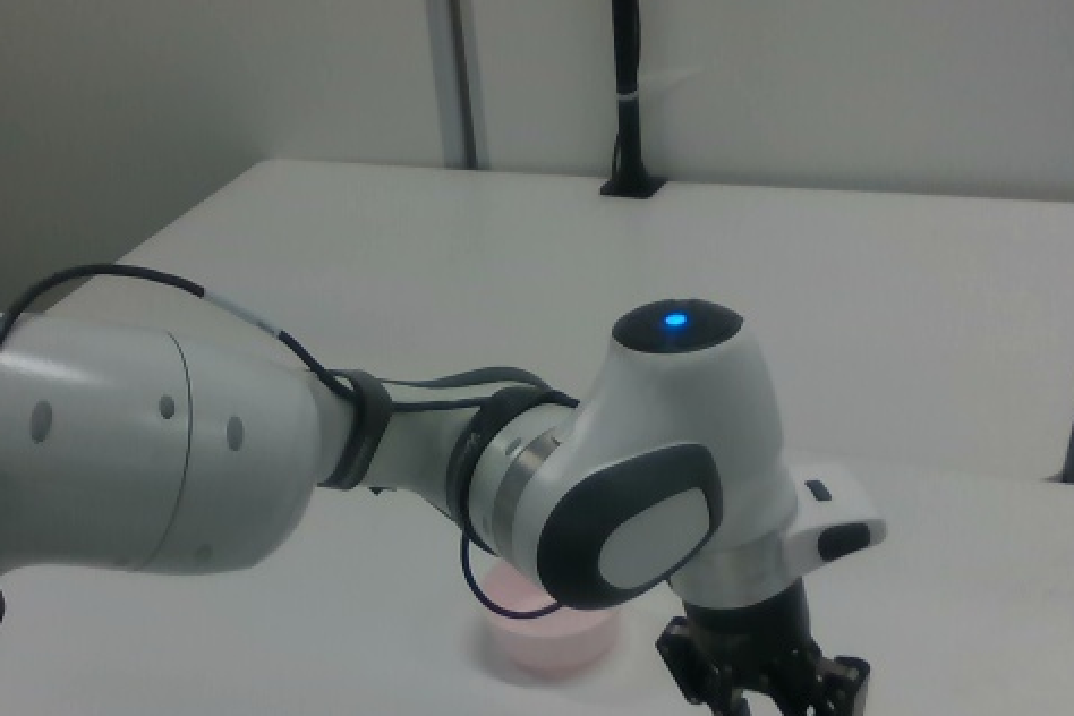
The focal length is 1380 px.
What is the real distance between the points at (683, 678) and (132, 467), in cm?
48.8
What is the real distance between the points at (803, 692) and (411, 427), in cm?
32.2
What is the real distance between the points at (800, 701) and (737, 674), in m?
0.043
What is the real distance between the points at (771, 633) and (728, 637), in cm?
2.5
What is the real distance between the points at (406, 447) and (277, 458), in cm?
19.0
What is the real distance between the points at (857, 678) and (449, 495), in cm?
27.9
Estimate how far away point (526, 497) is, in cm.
72.2
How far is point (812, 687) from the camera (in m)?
0.884
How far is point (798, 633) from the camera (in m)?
0.836
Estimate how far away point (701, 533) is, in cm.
73.4
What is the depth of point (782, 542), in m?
0.786
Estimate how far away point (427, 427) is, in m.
0.780
